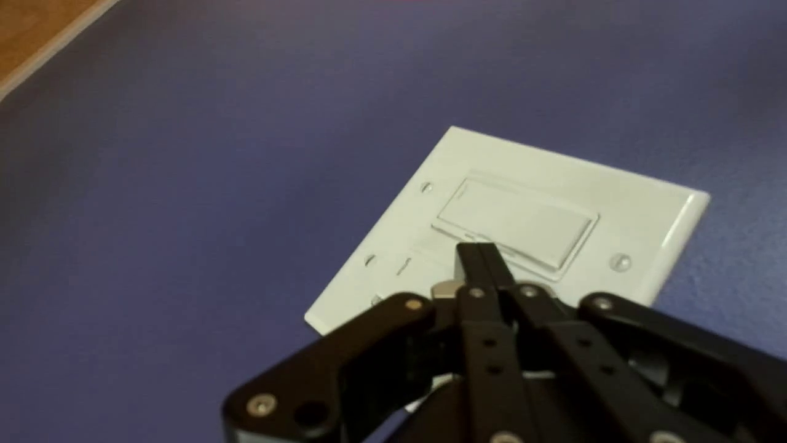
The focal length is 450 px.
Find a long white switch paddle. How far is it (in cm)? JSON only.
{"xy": [516, 222], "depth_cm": 19.4}
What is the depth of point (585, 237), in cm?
17.6
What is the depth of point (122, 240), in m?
0.33
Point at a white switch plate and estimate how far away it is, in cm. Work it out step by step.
Position in the image: (639, 203)
Endpoints: (369, 232), (709, 201)
Size in pixels = √((709 − 369)² + (232 − 201)²) = 341 px
Physical size ≈ 14.2 cm
Distance = focal length × physical size ÷ size in pixels = 450 × 14.2 ÷ 341 = 18.7 cm
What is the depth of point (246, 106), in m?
0.37
